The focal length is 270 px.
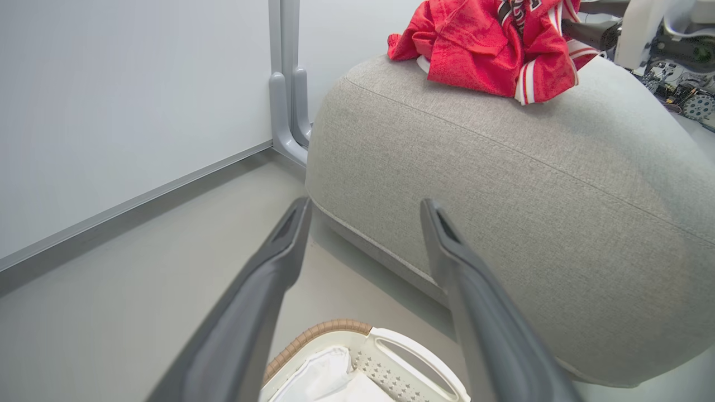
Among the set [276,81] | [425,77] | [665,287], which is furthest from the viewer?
[276,81]

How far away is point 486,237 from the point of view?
33.1 cm

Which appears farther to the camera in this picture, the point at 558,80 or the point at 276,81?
the point at 276,81

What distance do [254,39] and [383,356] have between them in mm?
618

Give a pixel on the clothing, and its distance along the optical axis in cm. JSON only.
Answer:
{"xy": [475, 50], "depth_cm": 32.8}

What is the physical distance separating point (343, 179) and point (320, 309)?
212 mm

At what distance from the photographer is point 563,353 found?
0.318 metres

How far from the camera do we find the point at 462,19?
1.057ft

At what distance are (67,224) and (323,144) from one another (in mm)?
444

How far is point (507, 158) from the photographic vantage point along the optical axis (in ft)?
1.012

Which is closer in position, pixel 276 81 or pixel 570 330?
pixel 570 330

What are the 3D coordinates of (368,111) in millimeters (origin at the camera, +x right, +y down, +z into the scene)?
(14, -139, 377)

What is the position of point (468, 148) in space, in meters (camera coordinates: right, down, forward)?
(0.130, -0.076, 0.324)

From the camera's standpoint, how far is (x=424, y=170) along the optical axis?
0.349 m

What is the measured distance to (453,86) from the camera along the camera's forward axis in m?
0.363

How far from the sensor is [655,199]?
26.4cm

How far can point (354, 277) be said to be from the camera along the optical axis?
496 millimetres

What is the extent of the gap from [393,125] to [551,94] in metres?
0.183
